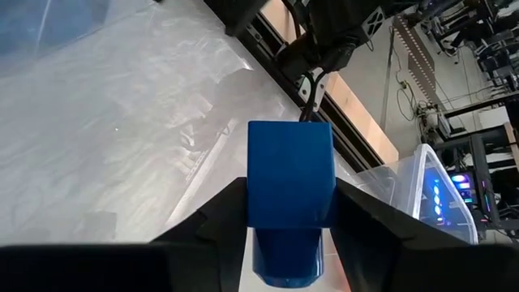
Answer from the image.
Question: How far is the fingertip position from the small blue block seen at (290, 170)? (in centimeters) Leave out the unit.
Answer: 1.8

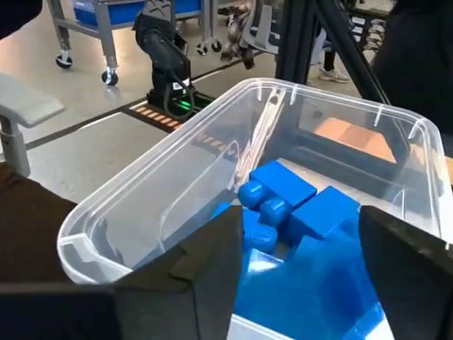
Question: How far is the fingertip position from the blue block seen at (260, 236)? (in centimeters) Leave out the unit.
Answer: 16.2

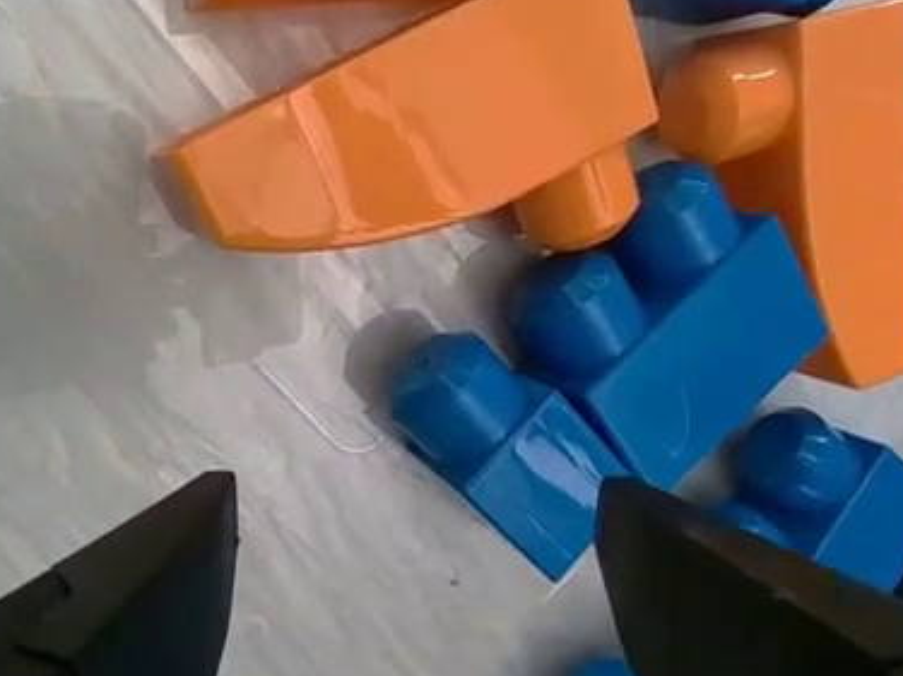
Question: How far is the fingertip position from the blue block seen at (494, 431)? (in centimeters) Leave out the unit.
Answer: 6.9

